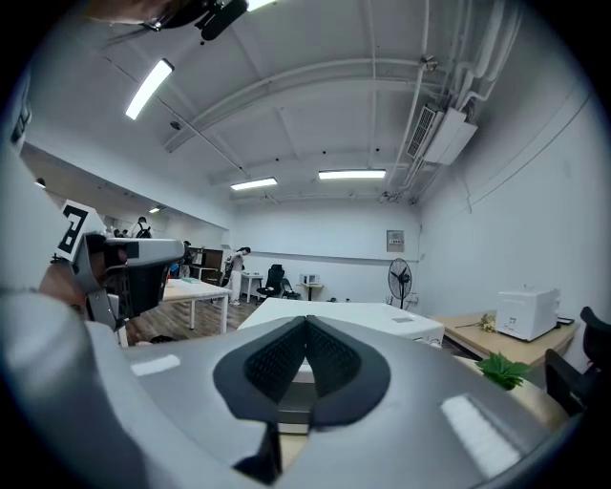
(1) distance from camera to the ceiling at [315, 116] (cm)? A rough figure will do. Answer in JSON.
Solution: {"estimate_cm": 191}
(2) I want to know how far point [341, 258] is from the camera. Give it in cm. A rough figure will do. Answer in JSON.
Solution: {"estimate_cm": 381}
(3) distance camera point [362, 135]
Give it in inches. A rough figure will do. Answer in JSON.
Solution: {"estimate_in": 84}
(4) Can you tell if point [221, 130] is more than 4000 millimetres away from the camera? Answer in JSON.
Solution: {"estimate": false}
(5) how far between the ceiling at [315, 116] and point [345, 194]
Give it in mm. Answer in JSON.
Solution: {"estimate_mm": 2215}
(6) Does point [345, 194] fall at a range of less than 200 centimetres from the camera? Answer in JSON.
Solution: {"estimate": false}
